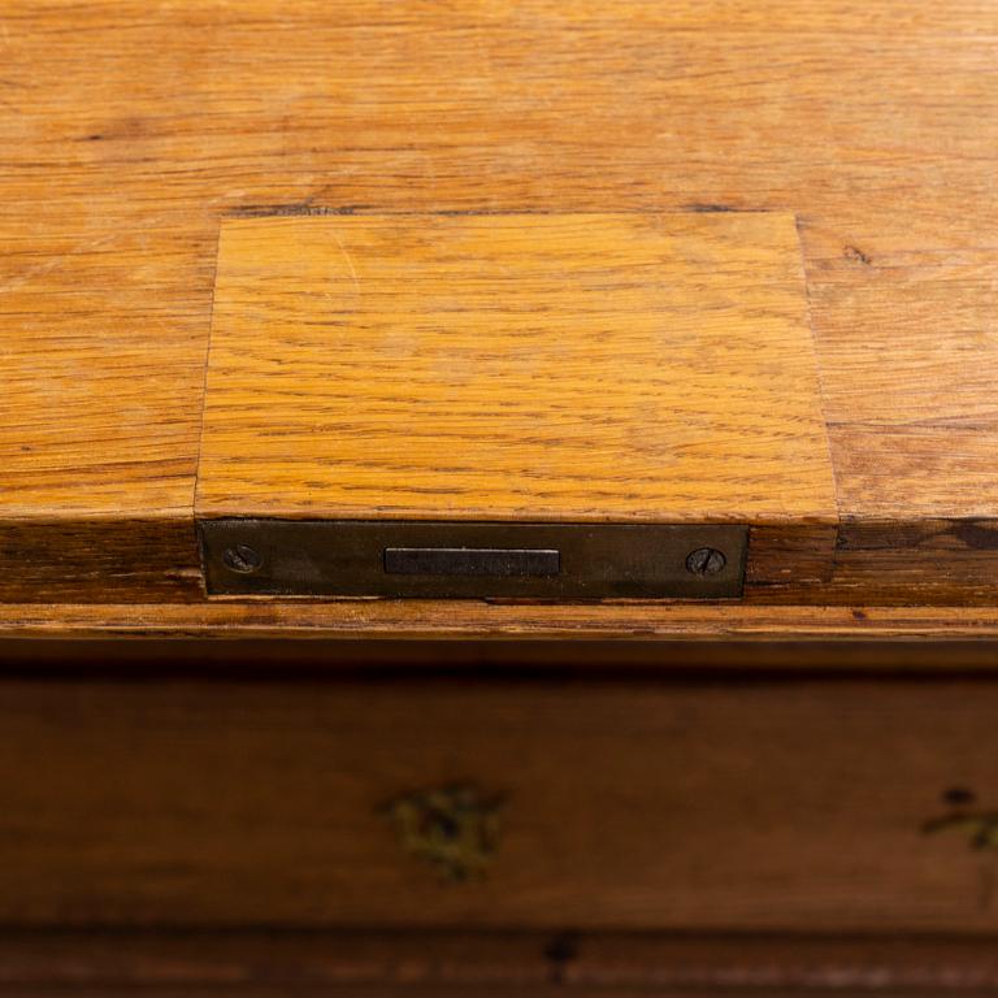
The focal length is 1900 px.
Quick check: how far is the inlaid wood rectangle seen at 513,374 from the brass escutcheon plate seen at 472,558? (in inches) Return JSON. -> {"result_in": 1.0}
Depth-wise, point 840,753 or the brass escutcheon plate: which comes first? Return JSON. -> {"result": "brass escutcheon plate"}
Checking: how far is the inlaid wood rectangle seen at 513,374 from my camera right now? (in inches) Return JSON. -> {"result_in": 10.3}
Length of the straight line joining point 610,290 and point 642,212? (in inches) Return JSON. -> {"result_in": 0.7}
